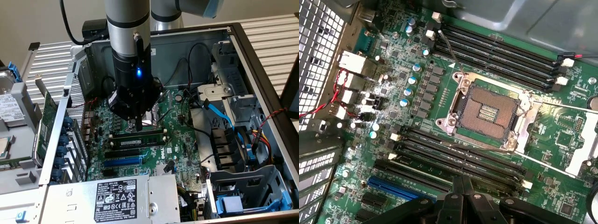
### distance from camera to the open processor socket at [488, 112]? Measure in m.
That's 0.208 meters.

### Which object, pixel [399, 118] or pixel [337, 44], has more distance to the camera?
The more distant is pixel [399, 118].

### From where this photo was taken, how far away is pixel [521, 188]? Measure in m.
0.196 meters.

### Estimate depth: pixel [589, 60]. Measure in m.
I'd estimate 0.198 meters.

